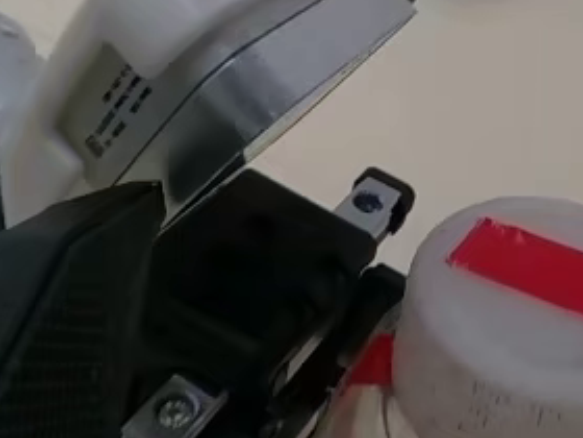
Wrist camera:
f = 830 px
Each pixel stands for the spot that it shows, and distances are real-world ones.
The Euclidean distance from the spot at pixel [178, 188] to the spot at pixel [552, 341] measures 53 millimetres.
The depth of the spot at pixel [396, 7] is 114 millimetres.
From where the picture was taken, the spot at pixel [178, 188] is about 108 millimetres away.
